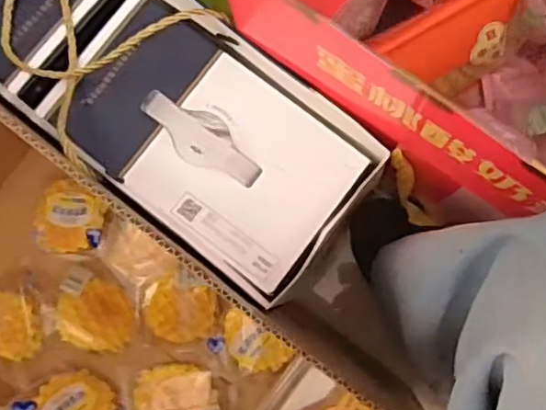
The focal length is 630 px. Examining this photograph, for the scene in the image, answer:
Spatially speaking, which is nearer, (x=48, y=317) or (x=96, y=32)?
(x=96, y=32)

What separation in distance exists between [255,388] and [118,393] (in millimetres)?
147

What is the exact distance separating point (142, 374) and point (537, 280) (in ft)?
1.84

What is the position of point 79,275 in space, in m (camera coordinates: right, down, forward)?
(-0.198, 0.073, 0.699)

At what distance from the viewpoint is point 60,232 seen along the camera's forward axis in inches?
27.54

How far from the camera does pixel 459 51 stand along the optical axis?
57.5cm

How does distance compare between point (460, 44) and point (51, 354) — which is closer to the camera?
point (460, 44)

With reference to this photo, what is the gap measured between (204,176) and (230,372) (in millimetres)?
261

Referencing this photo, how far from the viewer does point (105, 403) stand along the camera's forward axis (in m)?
0.69

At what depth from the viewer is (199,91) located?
0.51 metres

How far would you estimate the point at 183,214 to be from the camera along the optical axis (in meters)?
0.50

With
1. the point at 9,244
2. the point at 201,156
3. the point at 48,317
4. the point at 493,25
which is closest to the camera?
the point at 201,156

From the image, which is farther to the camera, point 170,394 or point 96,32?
point 170,394

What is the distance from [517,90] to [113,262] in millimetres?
468

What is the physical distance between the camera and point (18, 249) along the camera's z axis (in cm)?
82.3

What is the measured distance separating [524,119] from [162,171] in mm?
390

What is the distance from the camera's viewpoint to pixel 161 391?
27.31 inches

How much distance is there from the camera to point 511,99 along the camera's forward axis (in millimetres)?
653

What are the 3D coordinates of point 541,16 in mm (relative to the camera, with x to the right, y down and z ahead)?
(266, -187, 593)

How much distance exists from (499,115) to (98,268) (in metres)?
0.46

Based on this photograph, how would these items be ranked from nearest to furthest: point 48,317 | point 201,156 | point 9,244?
point 201,156 → point 48,317 → point 9,244

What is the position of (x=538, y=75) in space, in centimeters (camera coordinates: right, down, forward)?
(28.8, -14.1, 65.2)

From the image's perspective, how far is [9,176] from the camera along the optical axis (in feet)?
2.51
